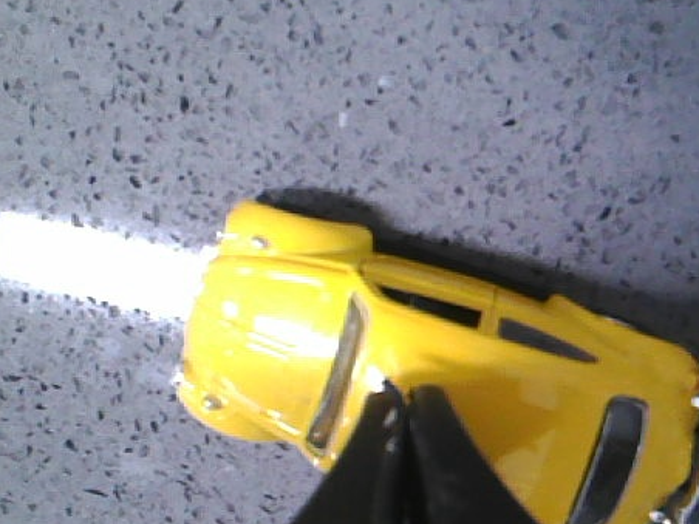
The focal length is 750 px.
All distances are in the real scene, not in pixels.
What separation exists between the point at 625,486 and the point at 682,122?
7.5 cm

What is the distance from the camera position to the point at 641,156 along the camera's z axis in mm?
155

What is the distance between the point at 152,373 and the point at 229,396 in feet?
0.125

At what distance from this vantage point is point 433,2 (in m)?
0.160

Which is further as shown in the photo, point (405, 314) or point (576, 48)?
point (576, 48)

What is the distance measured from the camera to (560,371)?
130 millimetres

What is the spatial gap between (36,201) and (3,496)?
0.071 m

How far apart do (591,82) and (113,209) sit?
0.110m

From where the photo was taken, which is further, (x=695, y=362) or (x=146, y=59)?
(x=146, y=59)

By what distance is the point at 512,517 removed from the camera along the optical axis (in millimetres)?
80

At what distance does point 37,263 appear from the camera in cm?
18.3

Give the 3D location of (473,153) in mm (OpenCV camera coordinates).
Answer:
(27, -23, 162)

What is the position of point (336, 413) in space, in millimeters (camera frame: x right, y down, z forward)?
(-2, 27, 138)

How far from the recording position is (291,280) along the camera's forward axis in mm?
144

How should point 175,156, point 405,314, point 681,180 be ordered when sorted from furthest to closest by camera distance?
point 175,156 > point 681,180 > point 405,314

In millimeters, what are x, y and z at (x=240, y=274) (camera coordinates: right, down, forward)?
(-21, 2, 148)

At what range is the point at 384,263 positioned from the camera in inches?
5.71

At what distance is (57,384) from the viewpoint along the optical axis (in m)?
0.185

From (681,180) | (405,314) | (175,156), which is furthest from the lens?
(175,156)

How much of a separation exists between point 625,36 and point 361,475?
0.112m

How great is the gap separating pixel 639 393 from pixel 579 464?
0.017 m

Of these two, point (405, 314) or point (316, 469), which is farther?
point (316, 469)

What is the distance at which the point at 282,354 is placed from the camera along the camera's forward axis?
14.3 centimetres
